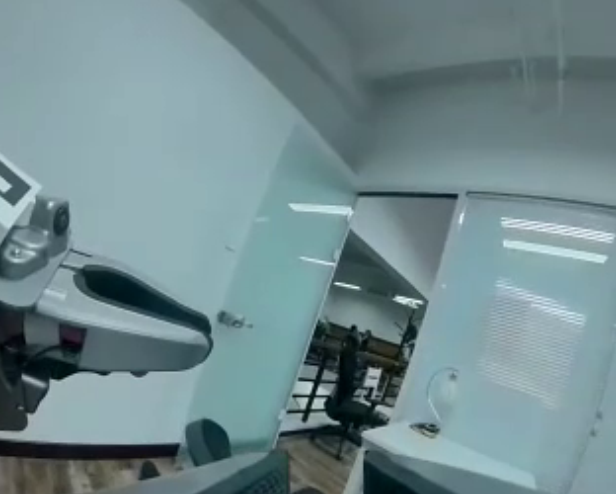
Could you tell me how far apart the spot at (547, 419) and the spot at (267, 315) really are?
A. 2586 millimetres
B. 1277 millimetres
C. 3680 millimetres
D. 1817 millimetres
D
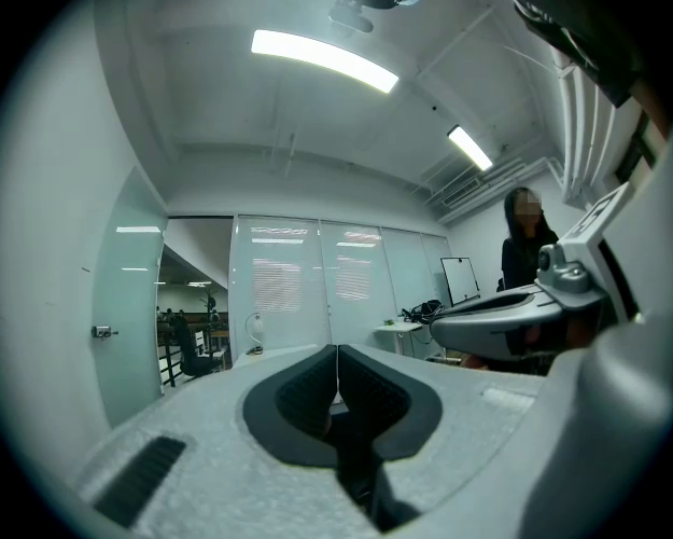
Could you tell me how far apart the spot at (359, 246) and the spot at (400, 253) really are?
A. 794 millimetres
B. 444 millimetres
A
